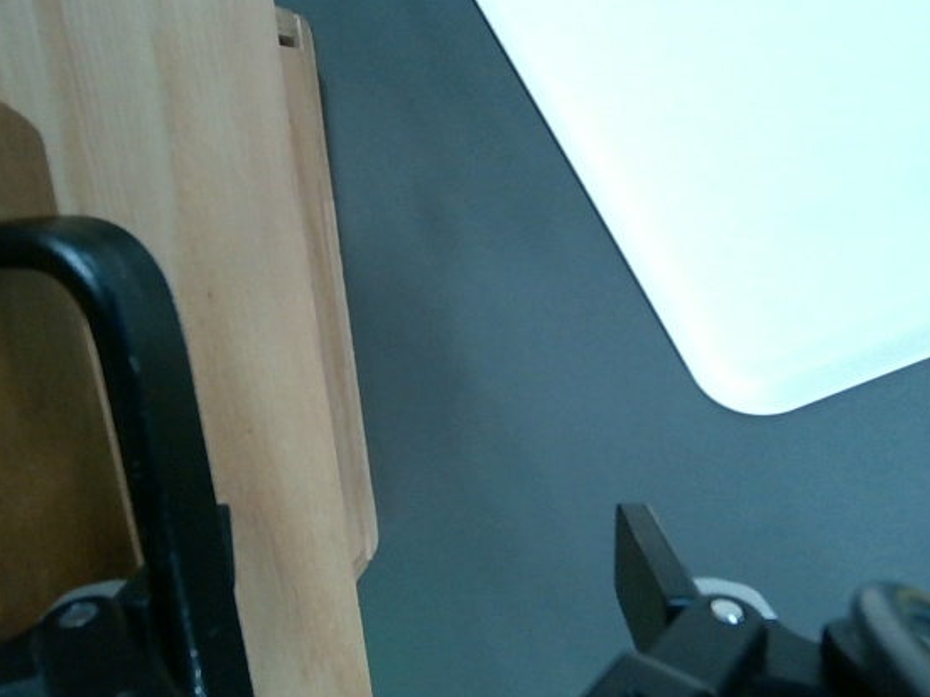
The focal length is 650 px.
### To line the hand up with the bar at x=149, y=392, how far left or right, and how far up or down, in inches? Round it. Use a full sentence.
Aligning the claw with the bar at x=149, y=392 in the gripper's frame takes 2 inches to the left and 2 inches up.

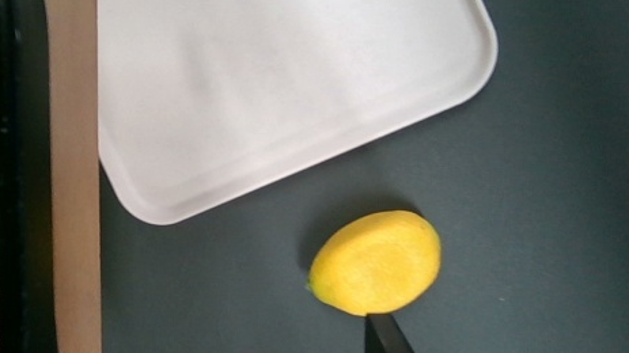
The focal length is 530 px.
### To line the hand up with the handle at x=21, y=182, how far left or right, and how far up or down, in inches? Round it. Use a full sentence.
Aligning the claw with the handle at x=21, y=182 in the gripper's frame takes 1 inch to the left and 2 inches up.

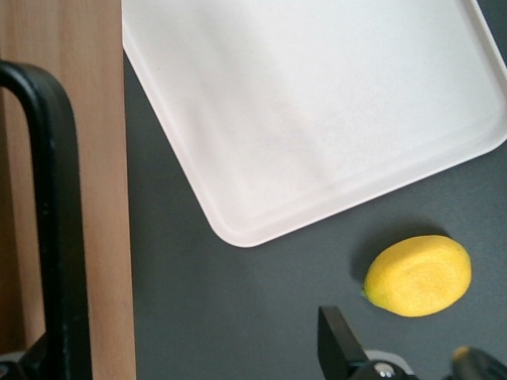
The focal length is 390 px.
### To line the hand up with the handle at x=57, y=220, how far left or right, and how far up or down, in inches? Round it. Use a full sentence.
Aligning the claw with the handle at x=57, y=220 in the gripper's frame takes 1 inch to the left and 2 inches up.

